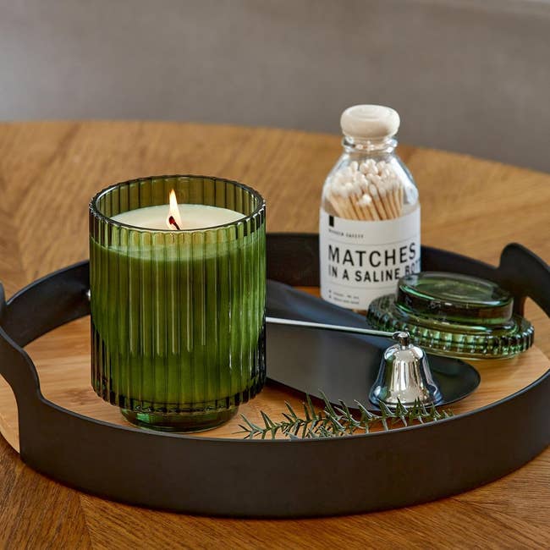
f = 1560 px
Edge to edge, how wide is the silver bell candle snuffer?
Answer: 42 mm
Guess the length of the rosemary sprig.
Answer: 108 mm
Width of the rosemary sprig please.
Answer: 24 mm
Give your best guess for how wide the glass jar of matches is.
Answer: 60 mm
